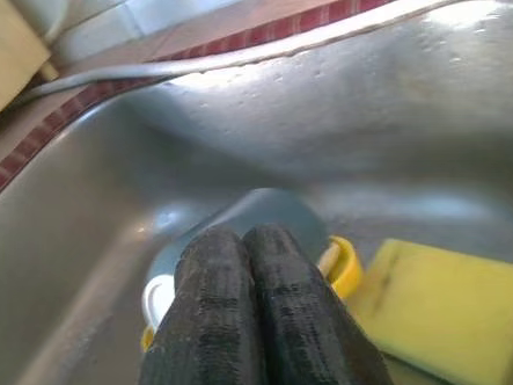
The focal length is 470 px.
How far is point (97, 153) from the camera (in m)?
0.434
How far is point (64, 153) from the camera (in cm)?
42.7
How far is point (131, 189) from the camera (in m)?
0.455
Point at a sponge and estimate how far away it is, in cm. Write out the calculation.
Location: (461, 316)
Opposite edges: (422, 368), (473, 256)
Span in pixels = sqrt((473 - 422)^2 + (368 - 256)^2) = 123 px
Physical span ≈ 6.8 cm
Distance = focal length * physical span / span in pixels = 470 * 6.8 / 123 = 26.0 cm
